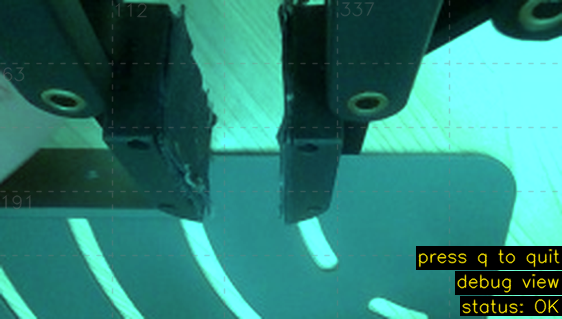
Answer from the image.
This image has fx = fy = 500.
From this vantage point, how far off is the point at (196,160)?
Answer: around 3.8 inches
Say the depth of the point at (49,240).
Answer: around 7.1 inches
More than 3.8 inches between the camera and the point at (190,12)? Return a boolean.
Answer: true
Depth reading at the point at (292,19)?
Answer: around 3.1 inches
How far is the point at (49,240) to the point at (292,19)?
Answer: around 5.6 inches
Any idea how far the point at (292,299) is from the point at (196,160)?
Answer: around 4.2 inches
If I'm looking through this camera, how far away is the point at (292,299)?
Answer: around 7.3 inches
